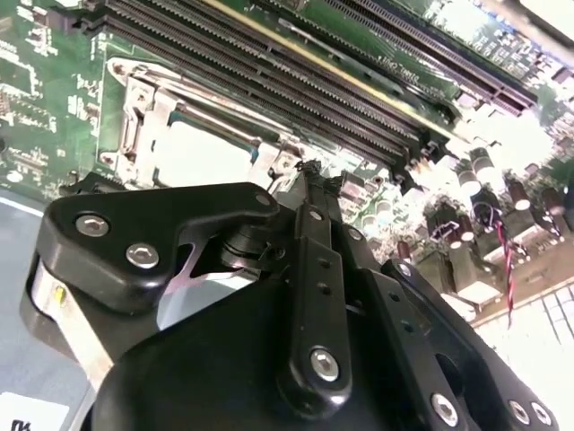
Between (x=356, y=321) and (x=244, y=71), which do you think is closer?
(x=356, y=321)

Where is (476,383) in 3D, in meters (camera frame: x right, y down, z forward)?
(0.045, 0.040, 0.084)

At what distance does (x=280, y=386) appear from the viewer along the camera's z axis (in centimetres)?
6.2

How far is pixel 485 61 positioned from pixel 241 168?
108 millimetres

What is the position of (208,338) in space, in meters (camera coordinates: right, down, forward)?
(-0.014, 0.023, 0.066)

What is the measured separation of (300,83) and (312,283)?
9.0 cm

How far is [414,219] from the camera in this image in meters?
0.189

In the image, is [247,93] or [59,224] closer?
[59,224]

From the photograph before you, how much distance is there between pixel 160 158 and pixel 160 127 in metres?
0.018

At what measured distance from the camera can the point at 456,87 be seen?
0.136 metres

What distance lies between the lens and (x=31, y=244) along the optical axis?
0.207 meters

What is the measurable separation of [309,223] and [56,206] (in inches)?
2.74

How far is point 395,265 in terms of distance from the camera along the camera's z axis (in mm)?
117

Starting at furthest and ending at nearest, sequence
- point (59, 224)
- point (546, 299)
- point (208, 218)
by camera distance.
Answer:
point (546, 299) → point (208, 218) → point (59, 224)

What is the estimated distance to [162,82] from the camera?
148mm

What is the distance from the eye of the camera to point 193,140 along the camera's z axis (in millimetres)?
161

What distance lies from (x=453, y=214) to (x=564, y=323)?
0.209 ft

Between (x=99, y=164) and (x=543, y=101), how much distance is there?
0.683 feet

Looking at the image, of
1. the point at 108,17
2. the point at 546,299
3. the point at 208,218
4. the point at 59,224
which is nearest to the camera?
the point at 59,224

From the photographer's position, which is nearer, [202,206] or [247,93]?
[202,206]

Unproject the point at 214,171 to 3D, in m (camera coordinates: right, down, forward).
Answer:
(-0.034, -0.020, 0.174)

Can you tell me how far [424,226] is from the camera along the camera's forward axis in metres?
0.192

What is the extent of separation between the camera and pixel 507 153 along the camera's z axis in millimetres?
153
